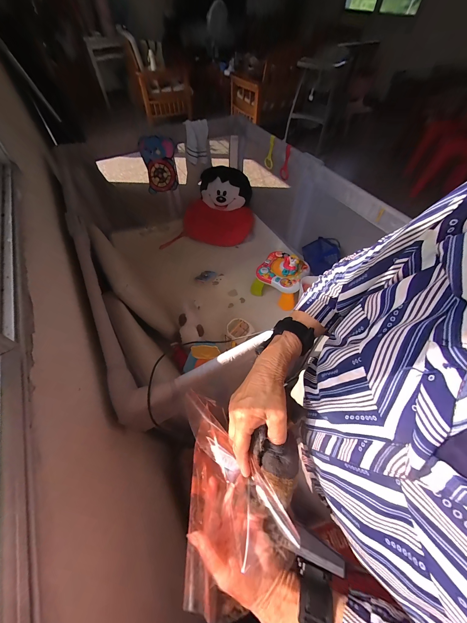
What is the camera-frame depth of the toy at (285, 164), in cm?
126.4
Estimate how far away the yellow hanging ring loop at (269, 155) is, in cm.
130.8
